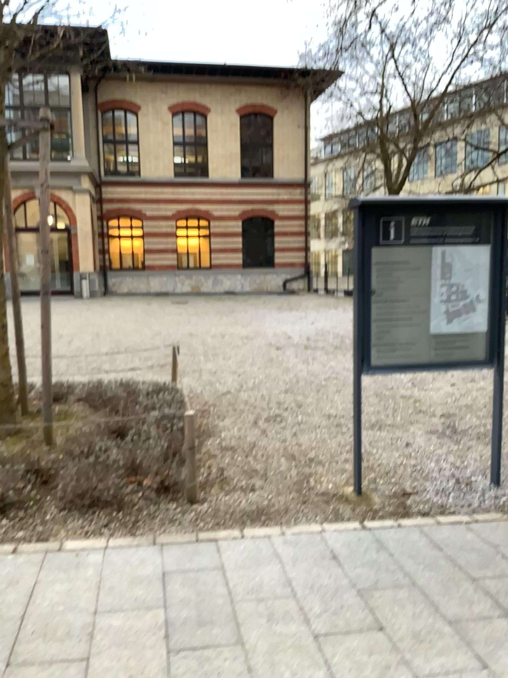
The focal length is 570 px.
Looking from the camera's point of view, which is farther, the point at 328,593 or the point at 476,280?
the point at 476,280

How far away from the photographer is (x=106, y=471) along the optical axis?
153 inches

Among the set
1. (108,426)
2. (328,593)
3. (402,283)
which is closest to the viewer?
(328,593)

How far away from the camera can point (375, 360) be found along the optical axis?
378 centimetres

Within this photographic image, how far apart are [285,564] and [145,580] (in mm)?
707

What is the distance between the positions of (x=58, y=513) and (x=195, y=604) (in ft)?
4.23

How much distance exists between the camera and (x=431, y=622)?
7.97 ft

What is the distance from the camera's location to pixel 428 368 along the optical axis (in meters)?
3.89

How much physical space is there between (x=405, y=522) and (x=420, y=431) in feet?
5.04

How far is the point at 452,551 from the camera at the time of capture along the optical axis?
10.1 ft

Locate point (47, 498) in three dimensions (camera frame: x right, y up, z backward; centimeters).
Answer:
(-130, -105, -359)

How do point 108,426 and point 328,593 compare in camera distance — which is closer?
point 328,593

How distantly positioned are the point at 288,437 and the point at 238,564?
6.49 ft

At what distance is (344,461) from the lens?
4.40 metres

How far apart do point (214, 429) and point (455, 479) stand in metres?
2.01

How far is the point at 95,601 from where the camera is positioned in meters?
2.53

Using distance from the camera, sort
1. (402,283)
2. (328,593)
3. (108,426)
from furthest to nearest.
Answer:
(108,426)
(402,283)
(328,593)

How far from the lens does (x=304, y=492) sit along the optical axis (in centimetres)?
382

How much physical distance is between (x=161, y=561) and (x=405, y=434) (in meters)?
2.65

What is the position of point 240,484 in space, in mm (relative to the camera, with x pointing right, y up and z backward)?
(-84, -1058, -3918)

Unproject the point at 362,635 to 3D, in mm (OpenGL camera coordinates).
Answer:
(452, -1252, -2334)

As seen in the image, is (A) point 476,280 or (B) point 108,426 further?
(B) point 108,426

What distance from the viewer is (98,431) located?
457 cm
